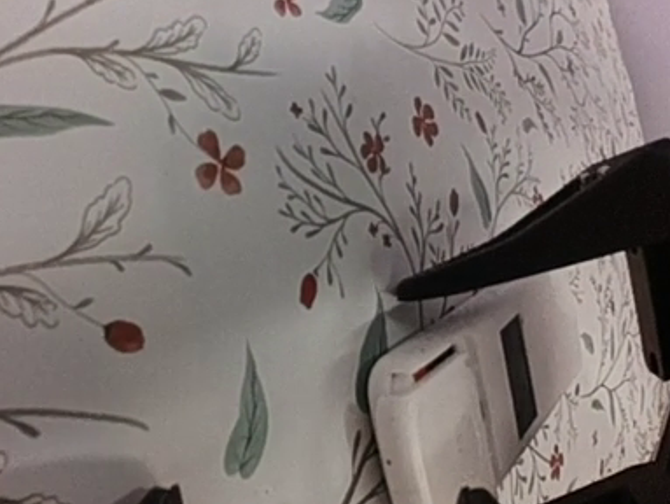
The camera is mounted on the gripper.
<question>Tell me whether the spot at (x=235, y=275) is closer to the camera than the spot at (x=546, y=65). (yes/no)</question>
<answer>yes</answer>
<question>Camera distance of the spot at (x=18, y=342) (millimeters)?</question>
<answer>83</answer>
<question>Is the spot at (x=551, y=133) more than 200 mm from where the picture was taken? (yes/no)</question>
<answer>yes</answer>
